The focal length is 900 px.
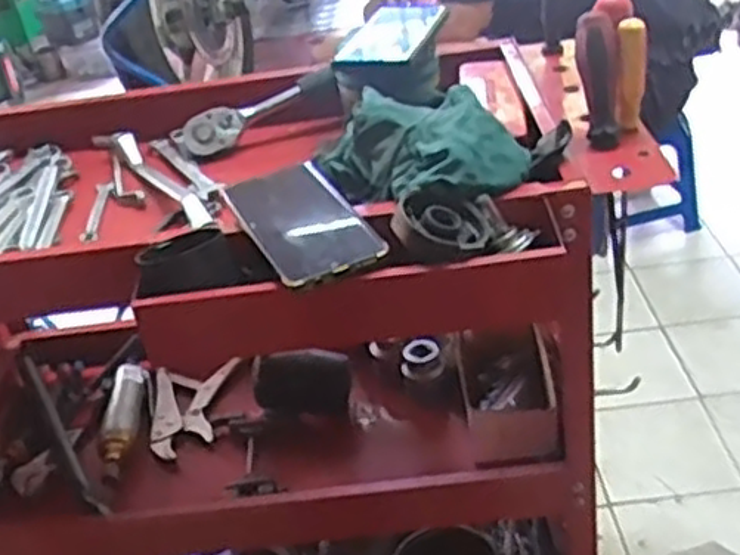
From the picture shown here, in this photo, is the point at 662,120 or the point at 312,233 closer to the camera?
the point at 312,233

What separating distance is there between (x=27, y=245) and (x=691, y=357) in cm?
109.6

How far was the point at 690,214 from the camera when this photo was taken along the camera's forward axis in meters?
1.714

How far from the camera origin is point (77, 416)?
3.348ft

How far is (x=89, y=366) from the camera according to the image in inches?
44.50

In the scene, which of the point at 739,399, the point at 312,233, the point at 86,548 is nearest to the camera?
the point at 312,233

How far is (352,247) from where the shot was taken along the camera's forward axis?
2.048 ft

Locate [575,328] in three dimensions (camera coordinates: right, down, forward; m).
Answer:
(0.167, 0.041, 0.734)

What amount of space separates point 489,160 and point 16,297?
675 mm

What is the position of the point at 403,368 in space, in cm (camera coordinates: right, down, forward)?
(3.7, 9.9, 98.9)

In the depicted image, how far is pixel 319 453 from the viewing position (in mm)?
964

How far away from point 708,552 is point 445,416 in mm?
452

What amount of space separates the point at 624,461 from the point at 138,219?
82.0 cm

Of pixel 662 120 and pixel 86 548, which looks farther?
pixel 662 120

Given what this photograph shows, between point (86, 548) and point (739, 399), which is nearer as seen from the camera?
point (86, 548)

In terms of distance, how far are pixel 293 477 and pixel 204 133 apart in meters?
0.369

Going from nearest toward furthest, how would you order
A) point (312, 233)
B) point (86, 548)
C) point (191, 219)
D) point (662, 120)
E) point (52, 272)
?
point (312, 233), point (191, 219), point (86, 548), point (52, 272), point (662, 120)

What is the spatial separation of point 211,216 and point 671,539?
0.799 meters

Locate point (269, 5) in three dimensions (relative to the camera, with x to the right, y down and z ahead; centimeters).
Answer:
(-25.0, -67.9, 224.7)

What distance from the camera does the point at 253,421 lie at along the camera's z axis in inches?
39.21

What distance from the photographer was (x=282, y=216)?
2.154ft

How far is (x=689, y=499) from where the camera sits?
125.4 centimetres

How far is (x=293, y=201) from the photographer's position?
67.6cm
